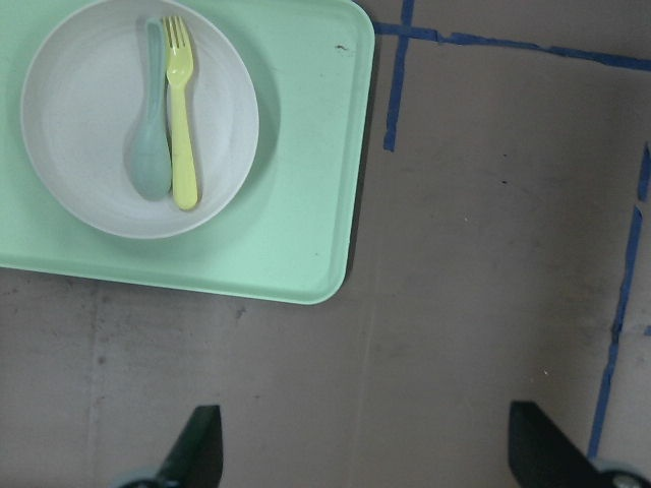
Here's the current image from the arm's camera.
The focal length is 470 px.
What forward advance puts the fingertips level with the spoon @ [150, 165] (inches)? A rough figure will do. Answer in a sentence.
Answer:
The remaining forward travel before the fingers are even with the spoon @ [150, 165] is 11in.
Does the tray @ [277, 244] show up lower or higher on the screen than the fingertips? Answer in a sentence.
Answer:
In the frame, the tray @ [277, 244] appears higher than the fingertips.
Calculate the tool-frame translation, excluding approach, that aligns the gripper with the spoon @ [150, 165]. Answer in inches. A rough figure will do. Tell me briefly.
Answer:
You'd move 7in to the left and 4in up.
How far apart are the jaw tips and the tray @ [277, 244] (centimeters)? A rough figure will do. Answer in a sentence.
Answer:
The gap from the gripper tips to the tray @ [277, 244] is around 29cm.
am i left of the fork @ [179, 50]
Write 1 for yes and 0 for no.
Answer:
0
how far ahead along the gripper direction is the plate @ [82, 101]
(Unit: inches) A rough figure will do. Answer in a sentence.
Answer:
Along the gripper's pointing direction, the plate @ [82, 101] lies ahead of the fingertips by 11in.
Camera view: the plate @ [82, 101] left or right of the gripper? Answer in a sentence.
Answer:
To grasp the plate @ [82, 101], the jaws have to slide left.
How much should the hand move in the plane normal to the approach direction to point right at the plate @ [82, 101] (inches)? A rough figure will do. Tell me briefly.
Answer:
Go 9in to the left and 6in up.
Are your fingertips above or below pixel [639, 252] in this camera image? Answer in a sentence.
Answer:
The fingertips appear below pixel [639, 252] in the camera image.
